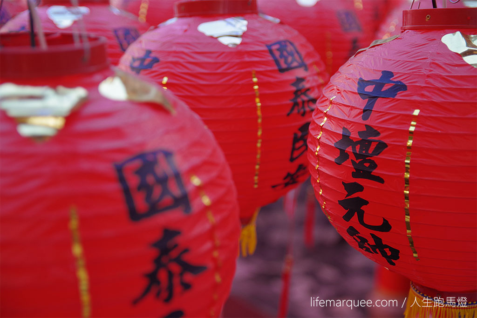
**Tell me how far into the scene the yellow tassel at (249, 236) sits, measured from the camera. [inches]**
48.4

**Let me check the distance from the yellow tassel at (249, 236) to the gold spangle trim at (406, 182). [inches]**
16.7

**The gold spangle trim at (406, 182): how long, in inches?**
7.1

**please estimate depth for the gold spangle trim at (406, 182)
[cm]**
86.5

